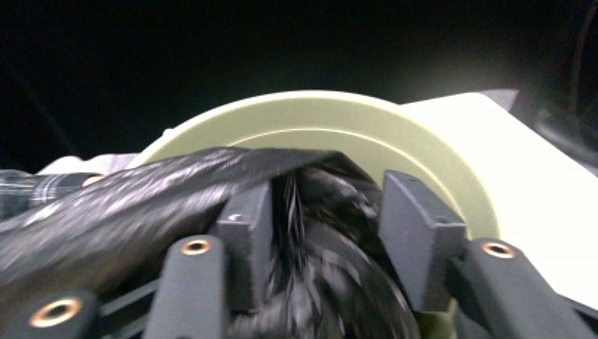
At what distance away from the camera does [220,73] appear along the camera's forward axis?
113.9 cm

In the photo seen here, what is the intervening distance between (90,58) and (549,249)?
127.2cm

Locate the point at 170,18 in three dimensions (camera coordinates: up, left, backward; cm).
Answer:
(47.9, 40.8, -98.9)

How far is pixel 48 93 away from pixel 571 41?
6.353ft

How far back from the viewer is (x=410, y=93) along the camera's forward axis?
1.34 metres

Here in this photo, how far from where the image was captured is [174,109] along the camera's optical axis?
1205 millimetres

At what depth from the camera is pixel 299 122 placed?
10.18 inches

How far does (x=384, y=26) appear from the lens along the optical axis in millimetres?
1129

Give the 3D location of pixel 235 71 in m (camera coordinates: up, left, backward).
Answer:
(0.355, 0.232, -1.142)

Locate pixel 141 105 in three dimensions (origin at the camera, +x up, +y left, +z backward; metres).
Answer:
(0.242, 0.591, -1.171)

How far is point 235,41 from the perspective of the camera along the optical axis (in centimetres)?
107.2

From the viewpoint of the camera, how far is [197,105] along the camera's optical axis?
3.963 ft

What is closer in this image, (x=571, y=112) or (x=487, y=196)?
(x=487, y=196)

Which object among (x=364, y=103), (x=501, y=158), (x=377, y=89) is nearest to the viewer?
(x=364, y=103)

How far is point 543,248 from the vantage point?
1.159 feet

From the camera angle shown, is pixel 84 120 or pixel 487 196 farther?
pixel 84 120

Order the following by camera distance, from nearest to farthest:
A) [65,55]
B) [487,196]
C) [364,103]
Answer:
[487,196] < [364,103] < [65,55]

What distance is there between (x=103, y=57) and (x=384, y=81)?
40.52 inches

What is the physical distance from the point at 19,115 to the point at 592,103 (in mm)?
2194

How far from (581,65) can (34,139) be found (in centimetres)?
213.9

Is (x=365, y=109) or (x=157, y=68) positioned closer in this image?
(x=365, y=109)

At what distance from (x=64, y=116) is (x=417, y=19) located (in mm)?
1343

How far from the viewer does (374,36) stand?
3.770 ft
